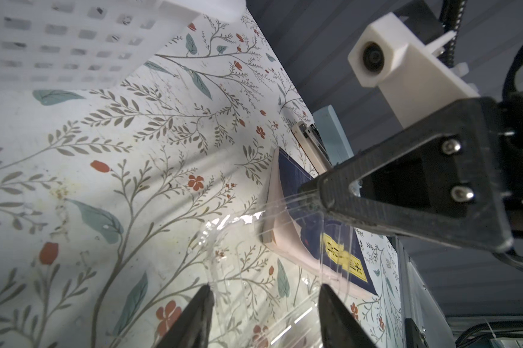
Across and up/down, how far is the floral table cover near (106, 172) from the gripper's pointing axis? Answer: left by 9.9 centimeters; up by 3.4 centimeters
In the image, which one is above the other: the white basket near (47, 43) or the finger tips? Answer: the white basket near (47, 43)
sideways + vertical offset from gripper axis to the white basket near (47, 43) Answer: left by 9.2 centimeters; up by 9.8 centimeters
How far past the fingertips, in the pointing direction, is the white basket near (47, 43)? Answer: 3.9 centimeters
